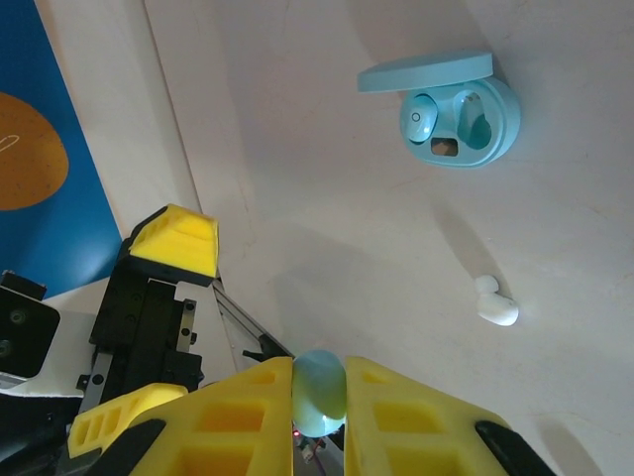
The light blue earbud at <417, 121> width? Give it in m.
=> 0.020 metres
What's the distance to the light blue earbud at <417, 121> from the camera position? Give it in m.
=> 0.182 metres
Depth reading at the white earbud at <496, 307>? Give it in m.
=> 0.196 metres
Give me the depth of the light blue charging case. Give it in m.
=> 0.168 metres
